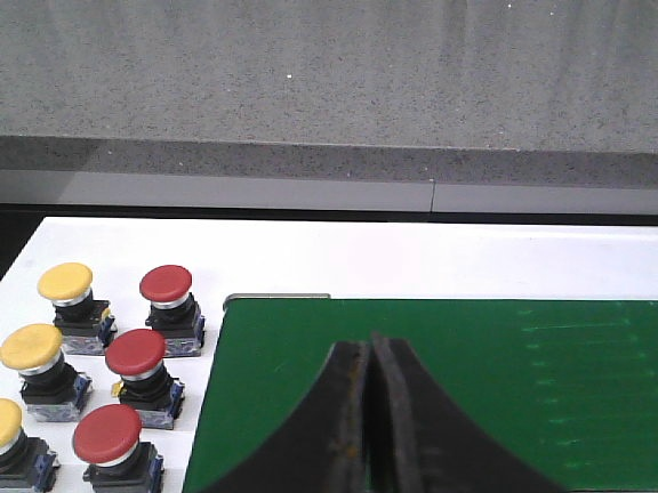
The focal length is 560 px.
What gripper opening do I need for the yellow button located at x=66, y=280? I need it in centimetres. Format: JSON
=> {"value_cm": 3.7}
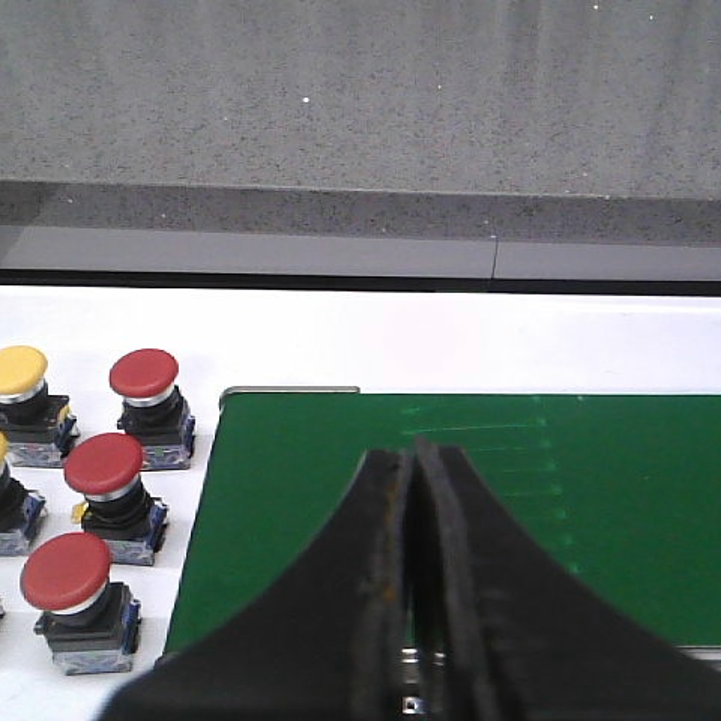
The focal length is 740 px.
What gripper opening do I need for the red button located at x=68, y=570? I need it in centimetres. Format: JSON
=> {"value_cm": 3.7}
